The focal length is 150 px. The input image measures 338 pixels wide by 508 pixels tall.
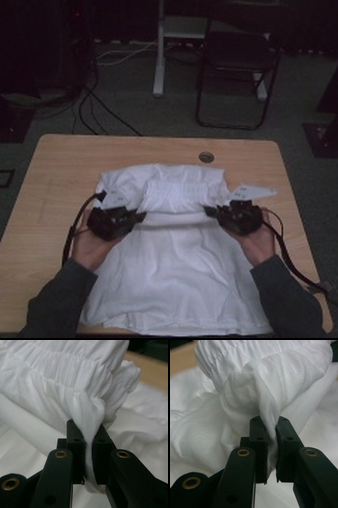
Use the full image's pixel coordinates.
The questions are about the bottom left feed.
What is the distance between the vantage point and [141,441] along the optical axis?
0.794ft

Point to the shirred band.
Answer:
(59, 371)

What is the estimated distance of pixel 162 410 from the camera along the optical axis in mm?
288

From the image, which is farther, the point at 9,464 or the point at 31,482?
the point at 9,464

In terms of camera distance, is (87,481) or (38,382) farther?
(38,382)

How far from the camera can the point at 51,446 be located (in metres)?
0.12

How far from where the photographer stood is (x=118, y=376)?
0.345 ft

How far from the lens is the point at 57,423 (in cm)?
11.8

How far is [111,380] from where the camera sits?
0.323ft

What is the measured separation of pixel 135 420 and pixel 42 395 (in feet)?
0.63

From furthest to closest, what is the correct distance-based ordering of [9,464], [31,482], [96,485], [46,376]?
[9,464] > [46,376] > [96,485] > [31,482]

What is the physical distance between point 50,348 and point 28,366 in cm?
2.5

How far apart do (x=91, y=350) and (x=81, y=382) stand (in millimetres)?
20

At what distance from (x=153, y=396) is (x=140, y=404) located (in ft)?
0.14

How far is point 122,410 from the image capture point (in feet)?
0.94

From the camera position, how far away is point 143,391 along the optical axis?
330 millimetres

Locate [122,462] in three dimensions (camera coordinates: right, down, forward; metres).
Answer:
(0.016, 0.016, 0.067)

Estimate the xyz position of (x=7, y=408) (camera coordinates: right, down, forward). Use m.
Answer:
(-0.073, -0.014, 0.138)
